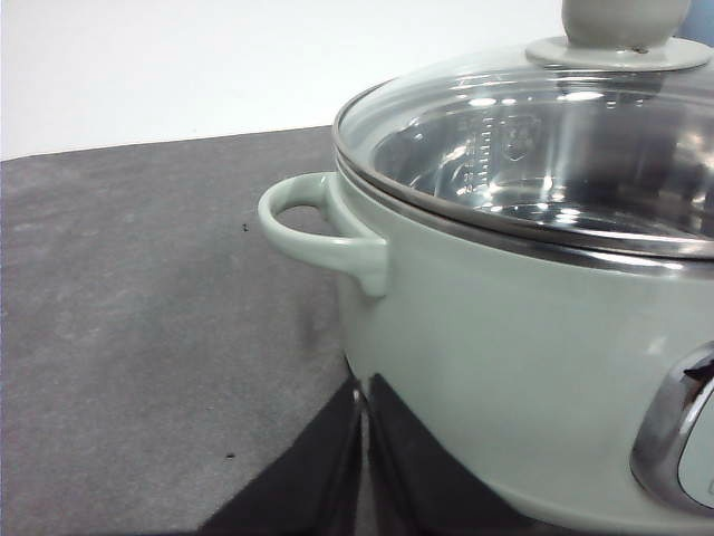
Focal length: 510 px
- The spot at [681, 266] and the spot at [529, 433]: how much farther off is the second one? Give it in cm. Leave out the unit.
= 4.0
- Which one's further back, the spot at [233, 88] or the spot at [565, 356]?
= spot at [233, 88]
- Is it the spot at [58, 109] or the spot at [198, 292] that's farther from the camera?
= spot at [58, 109]
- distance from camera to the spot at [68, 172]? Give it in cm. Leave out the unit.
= 61.2
